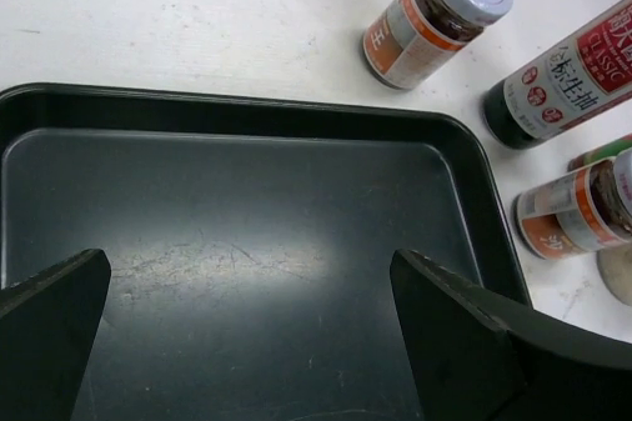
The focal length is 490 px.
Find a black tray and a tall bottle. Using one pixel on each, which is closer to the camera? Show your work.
Black tray: pixel (249, 377), depth: about 26.6 cm
Tall bottle: pixel (617, 56), depth: about 32.5 cm
Compare the depths: 26.6 < 32.5
Answer: black tray
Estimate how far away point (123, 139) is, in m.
0.28
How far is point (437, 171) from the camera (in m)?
0.38
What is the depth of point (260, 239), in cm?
29.8
